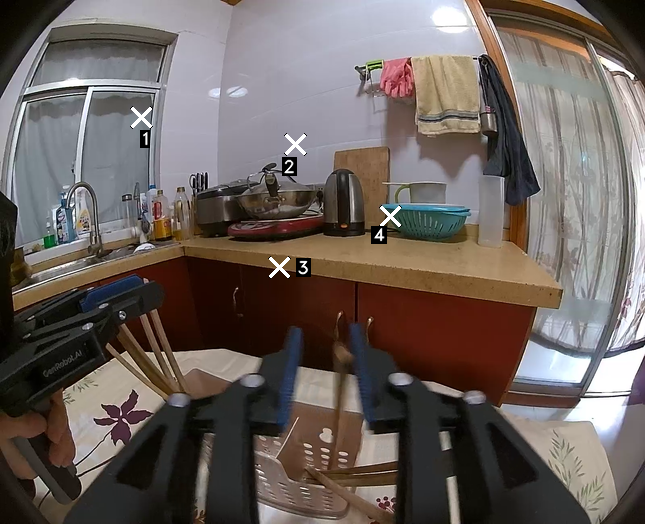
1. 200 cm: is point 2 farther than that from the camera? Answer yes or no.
No
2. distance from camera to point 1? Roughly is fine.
107 cm
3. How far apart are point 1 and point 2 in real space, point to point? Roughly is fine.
116 cm
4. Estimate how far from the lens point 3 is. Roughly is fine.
58 cm
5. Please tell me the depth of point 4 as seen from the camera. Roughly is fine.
76 cm
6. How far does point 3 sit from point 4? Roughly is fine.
40 cm
